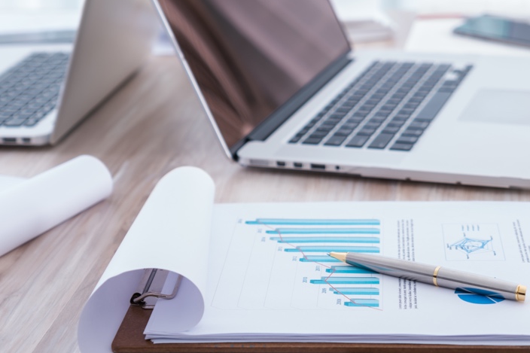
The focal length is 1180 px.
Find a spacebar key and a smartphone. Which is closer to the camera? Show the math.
Spacebar key: at (433, 106), depth ≈ 102.2 cm
Smartphone: at (519, 33), depth ≈ 123.9 cm
Comparison: 102.2 < 123.9
Answer: spacebar key
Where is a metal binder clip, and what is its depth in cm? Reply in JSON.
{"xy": [153, 287], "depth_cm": 78.2}
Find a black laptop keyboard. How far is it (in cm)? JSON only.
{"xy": [384, 107], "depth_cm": 102.7}
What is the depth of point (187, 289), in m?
0.77
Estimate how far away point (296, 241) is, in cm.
83.4
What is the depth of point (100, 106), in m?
1.12
